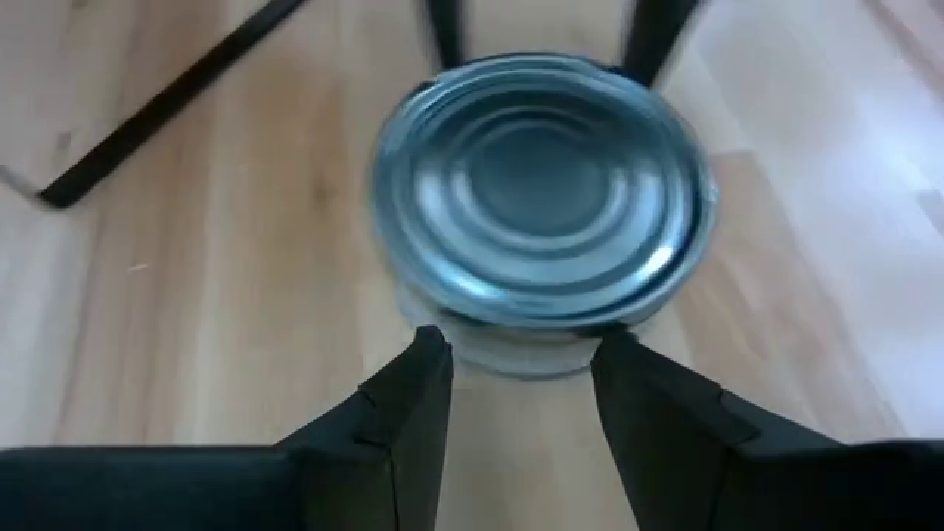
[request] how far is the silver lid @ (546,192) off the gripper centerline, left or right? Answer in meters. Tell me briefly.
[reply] Probably 0.006 meters right.
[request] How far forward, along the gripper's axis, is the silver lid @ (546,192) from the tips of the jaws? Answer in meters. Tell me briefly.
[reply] Around 0.013 meters forward.
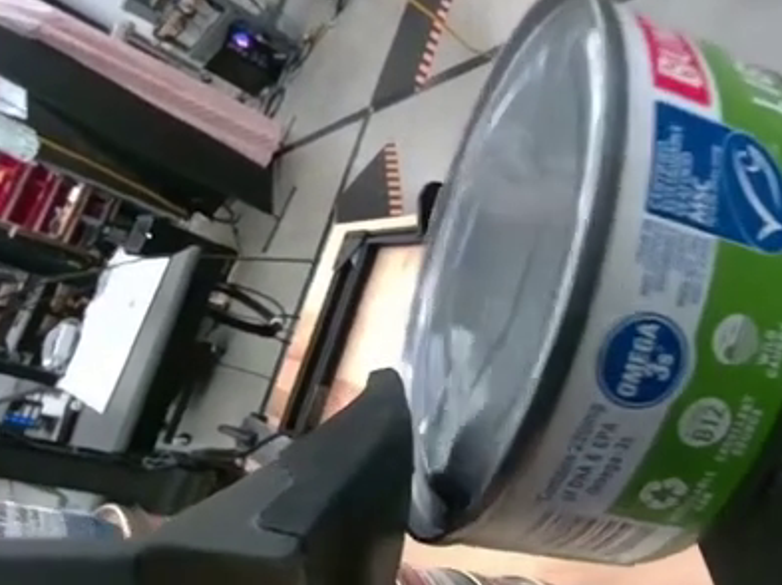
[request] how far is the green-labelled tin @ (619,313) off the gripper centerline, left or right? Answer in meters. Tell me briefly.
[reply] Probably 0.004 meters right.
